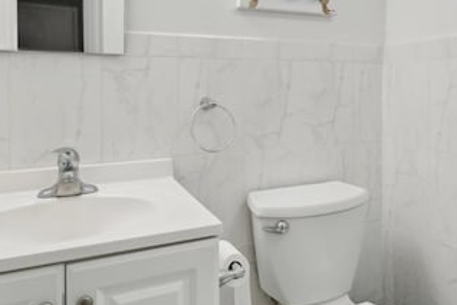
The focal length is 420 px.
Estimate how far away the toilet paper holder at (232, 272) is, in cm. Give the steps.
Edge pixels: (218, 281), (246, 268)
Physical size ≈ 7.6 cm
Size in the image = √((246 − 218)² + (281 − 268)²) = 31 px
Distance = focal length × physical size ÷ size in the image = 420 × 7.6 ÷ 31 = 103.0 cm
